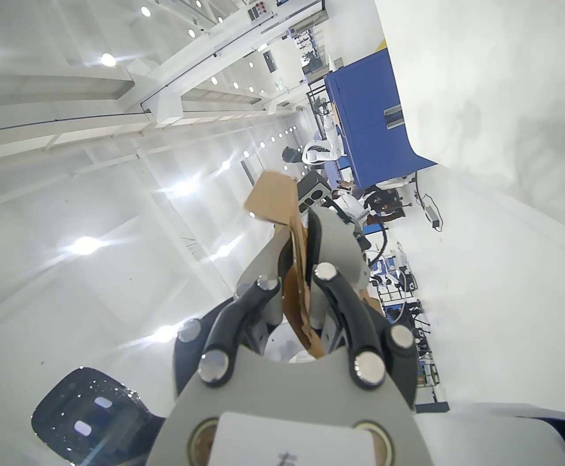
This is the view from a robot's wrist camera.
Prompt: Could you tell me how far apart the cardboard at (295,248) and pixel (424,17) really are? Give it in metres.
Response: 0.42

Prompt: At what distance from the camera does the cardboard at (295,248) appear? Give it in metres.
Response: 0.11

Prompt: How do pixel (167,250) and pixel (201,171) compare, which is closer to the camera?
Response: pixel (167,250)

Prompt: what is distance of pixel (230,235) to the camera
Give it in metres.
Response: 5.25

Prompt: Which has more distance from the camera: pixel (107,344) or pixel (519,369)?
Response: pixel (107,344)

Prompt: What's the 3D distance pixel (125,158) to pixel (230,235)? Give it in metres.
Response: 2.70

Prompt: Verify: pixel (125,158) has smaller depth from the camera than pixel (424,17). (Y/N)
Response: N

